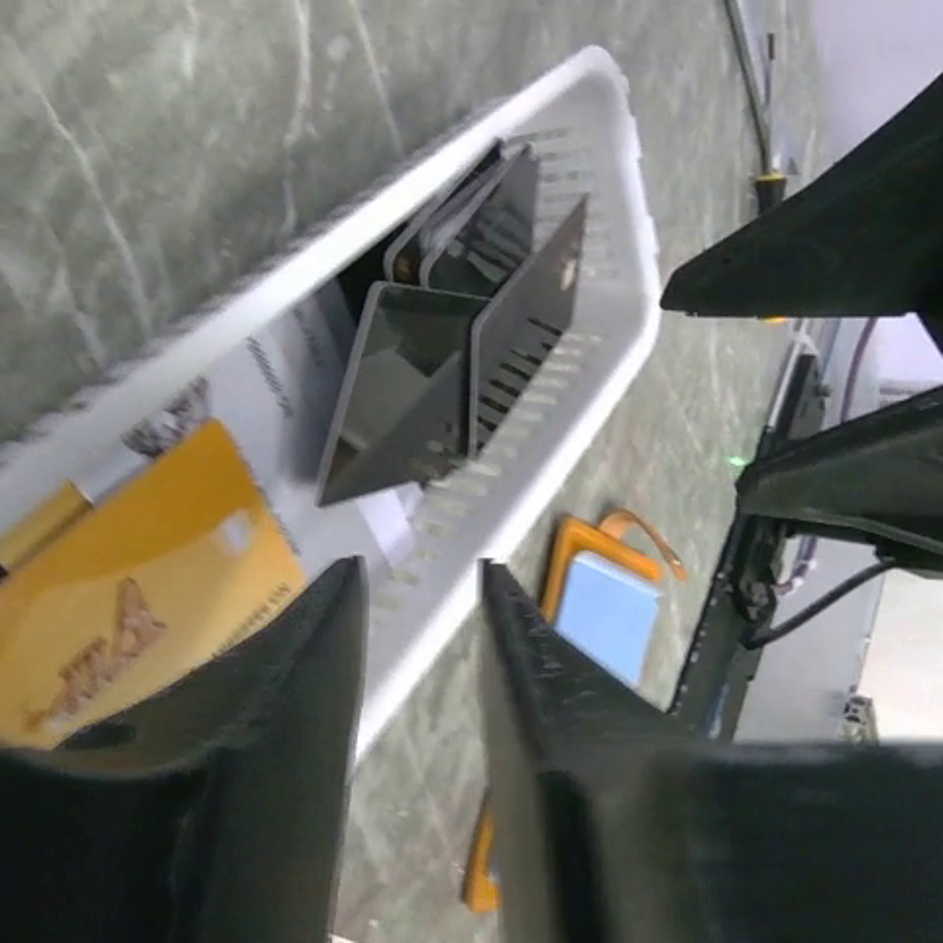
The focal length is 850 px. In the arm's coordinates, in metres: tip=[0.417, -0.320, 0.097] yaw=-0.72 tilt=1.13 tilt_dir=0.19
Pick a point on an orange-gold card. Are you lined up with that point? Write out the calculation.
Orange-gold card: at (169, 574)
Spot straight below the gripper: (205, 537)
Offset right in the image ~ -0.009 m
Offset up in the image ~ -0.007 m
Image right, in the arm's axes = (cos(yaw), sin(yaw)) = (cos(-0.72), sin(-0.72)) = (0.752, -0.659)
Image up, in the arm's axes = (-sin(yaw), cos(yaw)) = (0.659, 0.752)
Move = offset right * image right + offset up * image up = -0.009 * (0.752, -0.659) + (-0.007) * (0.659, 0.752) = (-0.011, 0.001) m
Target = tip + move = (0.417, -0.320) + (-0.011, 0.001) = (0.406, -0.319) m
Length of the move = sqrt((-0.011)**2 + 0.001**2) = 0.011 m
Lined up (within 0.02 m)? 0.011 < 0.02, so yes
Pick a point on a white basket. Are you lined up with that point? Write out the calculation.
White basket: at (429, 610)
Spot straight below the gripper: (205, 537)
Offset right in the image ~ 0.057 m
Offset up in the image ~ -0.024 m
Image right, in the arm's axes = (cos(yaw), sin(yaw)) = (cos(-0.72), sin(-0.72)) = (0.752, -0.659)
Image up, in the arm's axes = (-sin(yaw), cos(yaw)) = (0.659, 0.752)
Move = offset right * image right + offset up * image up = 0.057 * (0.752, -0.659) + (-0.024) * (0.659, 0.752) = (0.027, -0.056) m
Target = tip + move = (0.417, -0.320) + (0.027, -0.056) = (0.444, -0.376) m
Length of the move = sqrt(0.027**2 + (-0.056)**2) = 0.062 m
Lined up (within 0.02 m)? 0.062 >= 0.02, so no
